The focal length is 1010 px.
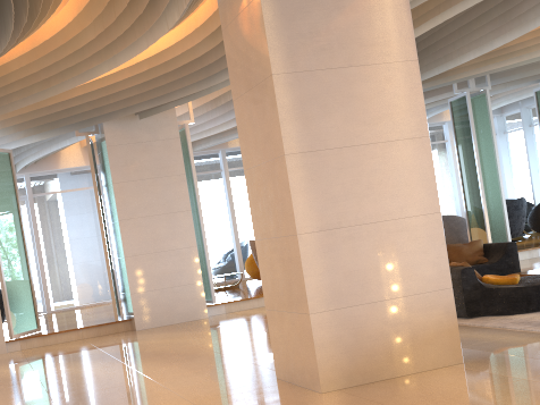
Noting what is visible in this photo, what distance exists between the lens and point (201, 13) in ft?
40.5

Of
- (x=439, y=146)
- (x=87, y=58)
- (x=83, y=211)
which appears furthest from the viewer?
(x=439, y=146)

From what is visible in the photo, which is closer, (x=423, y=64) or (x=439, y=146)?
(x=423, y=64)

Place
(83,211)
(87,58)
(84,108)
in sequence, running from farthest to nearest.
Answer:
(83,211) → (84,108) → (87,58)

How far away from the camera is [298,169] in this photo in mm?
7833

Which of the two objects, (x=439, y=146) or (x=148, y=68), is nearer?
(x=148, y=68)

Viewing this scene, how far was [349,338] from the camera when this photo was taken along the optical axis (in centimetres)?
785

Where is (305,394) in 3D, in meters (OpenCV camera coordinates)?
(0.28, 1.51, 7.85)

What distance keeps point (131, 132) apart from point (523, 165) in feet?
43.9

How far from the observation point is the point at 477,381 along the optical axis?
718 centimetres

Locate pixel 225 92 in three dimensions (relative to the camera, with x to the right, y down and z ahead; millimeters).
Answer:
(-775, -1919, 17818)

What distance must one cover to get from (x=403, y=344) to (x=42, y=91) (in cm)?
748

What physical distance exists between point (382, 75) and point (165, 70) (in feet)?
22.5

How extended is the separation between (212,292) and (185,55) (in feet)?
16.9

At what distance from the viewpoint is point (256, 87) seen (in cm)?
826

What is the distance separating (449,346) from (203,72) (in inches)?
291

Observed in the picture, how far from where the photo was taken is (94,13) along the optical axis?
35.8ft

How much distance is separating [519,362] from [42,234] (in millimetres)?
18014

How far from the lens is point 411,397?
275 inches

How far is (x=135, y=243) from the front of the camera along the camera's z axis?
17.1 metres

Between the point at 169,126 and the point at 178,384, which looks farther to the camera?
the point at 169,126

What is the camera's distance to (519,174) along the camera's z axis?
89.2 ft

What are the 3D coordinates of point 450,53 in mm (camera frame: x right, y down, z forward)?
(2916, -2388, 16192)
